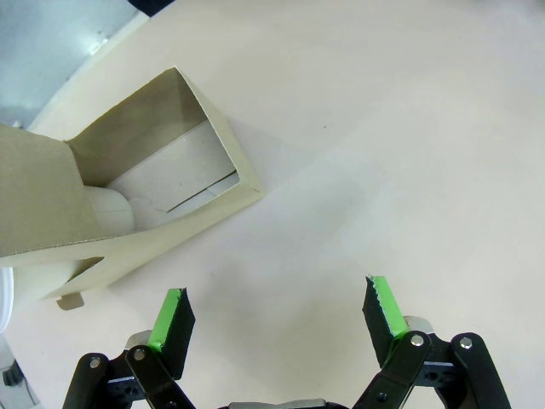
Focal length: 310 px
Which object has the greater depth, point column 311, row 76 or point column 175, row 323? point column 311, row 76
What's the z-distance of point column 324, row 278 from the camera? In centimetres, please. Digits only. 23.4
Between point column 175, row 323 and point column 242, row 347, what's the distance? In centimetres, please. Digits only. 13.9
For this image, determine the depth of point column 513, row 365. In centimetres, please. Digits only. 20.0
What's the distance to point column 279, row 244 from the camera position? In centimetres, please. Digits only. 24.1
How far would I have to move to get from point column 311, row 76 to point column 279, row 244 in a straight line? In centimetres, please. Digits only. 14.5
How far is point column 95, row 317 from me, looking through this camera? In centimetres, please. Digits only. 26.0
